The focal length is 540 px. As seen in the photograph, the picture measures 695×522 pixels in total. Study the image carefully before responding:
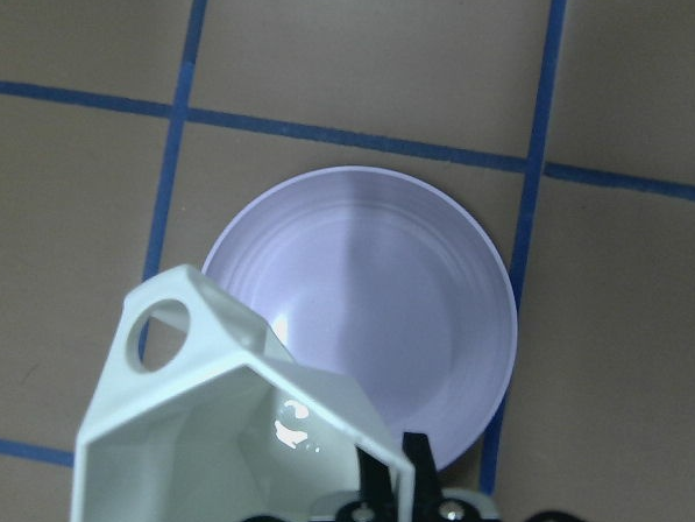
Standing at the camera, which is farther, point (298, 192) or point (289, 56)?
point (289, 56)

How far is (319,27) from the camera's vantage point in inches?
13.25

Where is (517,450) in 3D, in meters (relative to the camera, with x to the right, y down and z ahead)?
(0.103, 0.115, 0.323)

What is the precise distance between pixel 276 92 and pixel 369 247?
113 mm

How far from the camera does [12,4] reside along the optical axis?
34.8 cm

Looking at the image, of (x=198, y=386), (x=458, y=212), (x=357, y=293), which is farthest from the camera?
(x=357, y=293)

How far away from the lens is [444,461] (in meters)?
0.31

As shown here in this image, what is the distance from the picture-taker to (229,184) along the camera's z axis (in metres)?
0.34

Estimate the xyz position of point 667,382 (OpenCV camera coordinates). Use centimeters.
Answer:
(19.4, 7.4, 32.0)

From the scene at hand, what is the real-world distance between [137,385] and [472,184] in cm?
24.2

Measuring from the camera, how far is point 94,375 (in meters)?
0.34

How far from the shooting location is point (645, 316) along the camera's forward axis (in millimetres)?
322

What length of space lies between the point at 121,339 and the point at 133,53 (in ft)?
0.79

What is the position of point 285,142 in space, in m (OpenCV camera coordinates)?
(-0.038, -0.073, 0.336)

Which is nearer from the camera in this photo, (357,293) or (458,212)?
(458,212)

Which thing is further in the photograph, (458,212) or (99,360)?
(99,360)

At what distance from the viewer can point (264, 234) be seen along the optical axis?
0.32 metres

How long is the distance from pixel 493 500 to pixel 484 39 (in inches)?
11.09

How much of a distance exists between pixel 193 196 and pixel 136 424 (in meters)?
0.22

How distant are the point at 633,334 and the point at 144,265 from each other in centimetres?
30.3

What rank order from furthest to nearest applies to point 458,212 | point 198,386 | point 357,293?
point 357,293 > point 458,212 > point 198,386

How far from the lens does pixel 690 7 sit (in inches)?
12.81

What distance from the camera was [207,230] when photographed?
33.6cm
